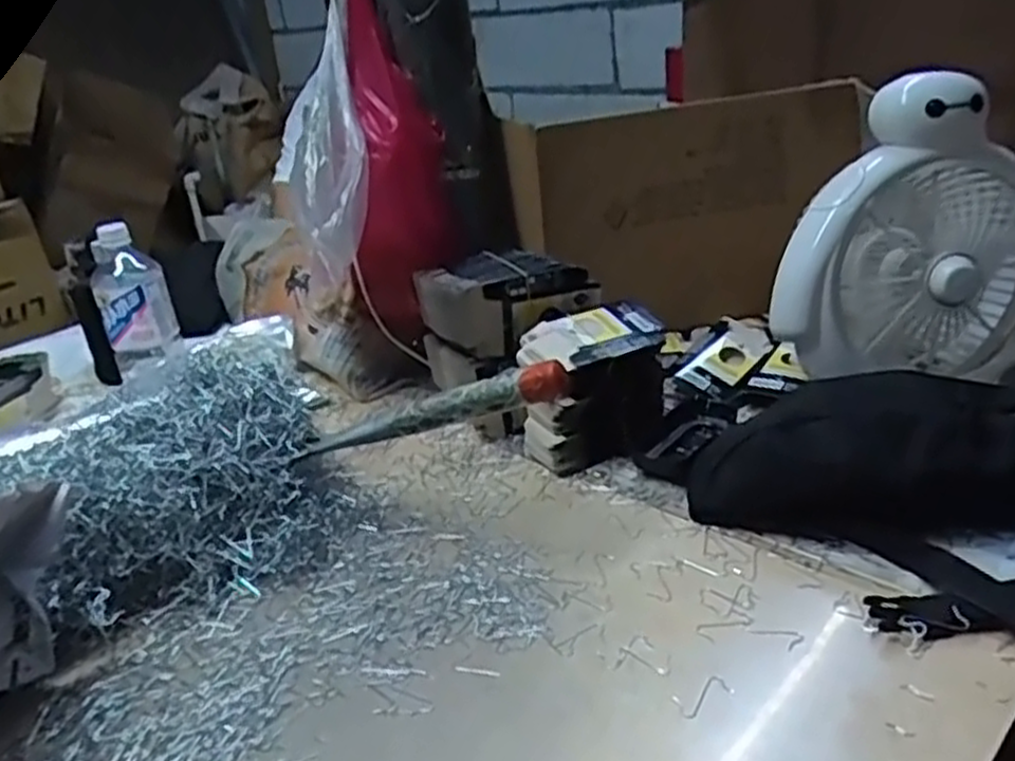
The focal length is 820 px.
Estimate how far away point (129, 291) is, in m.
0.879
